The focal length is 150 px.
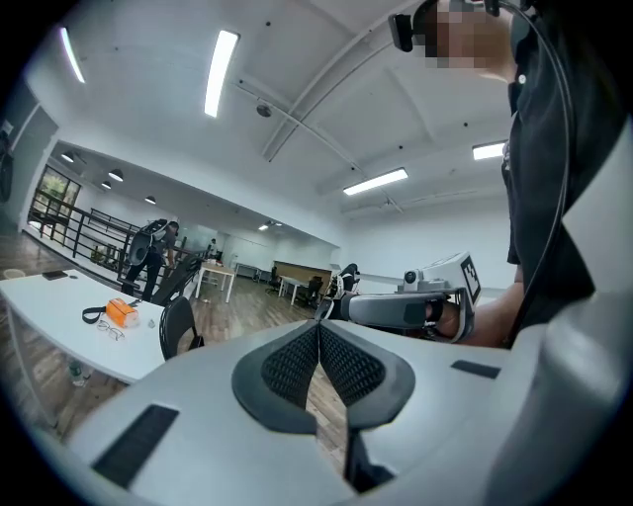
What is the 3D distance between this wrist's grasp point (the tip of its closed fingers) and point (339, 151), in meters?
2.528

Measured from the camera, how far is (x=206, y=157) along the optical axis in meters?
2.316

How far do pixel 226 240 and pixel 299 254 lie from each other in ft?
11.248

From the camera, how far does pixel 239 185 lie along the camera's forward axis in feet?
9.069

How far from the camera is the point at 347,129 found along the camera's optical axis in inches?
80.70

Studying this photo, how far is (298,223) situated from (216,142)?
2.605m

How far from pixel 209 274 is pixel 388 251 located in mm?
5983

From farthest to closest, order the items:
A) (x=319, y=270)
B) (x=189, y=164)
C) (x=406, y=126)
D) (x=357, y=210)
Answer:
(x=319, y=270)
(x=357, y=210)
(x=189, y=164)
(x=406, y=126)

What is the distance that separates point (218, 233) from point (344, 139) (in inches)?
248.50

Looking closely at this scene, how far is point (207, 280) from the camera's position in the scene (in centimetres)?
443.4

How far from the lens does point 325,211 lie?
4070 millimetres

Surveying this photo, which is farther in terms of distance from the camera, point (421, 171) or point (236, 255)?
point (236, 255)

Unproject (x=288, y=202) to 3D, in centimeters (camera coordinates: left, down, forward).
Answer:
(66.3, -108.0, 342.2)

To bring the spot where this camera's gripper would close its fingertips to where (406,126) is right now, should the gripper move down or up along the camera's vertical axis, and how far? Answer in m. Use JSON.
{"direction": "up", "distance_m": 1.847}

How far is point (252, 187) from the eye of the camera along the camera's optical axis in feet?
9.590

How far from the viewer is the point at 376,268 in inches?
134.96

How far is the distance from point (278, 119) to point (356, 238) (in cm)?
341.1

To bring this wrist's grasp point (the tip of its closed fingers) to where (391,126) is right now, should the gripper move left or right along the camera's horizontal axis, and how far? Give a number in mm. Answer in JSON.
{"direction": "right", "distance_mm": 1125}

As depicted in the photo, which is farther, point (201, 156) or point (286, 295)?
point (286, 295)

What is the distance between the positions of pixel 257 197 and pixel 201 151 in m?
1.550

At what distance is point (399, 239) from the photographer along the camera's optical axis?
3.138 m

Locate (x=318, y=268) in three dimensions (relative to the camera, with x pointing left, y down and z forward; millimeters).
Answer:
(-97, 737, 5158)

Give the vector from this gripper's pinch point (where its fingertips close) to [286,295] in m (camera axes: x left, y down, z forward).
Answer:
(1.229, 1.944, 5.739)

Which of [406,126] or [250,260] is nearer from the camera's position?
[406,126]

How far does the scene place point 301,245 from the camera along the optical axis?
6.416 m

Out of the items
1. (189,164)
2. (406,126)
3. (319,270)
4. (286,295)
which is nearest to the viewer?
(406,126)

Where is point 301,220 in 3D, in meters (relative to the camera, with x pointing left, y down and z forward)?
(0.371, -0.655, 3.616)
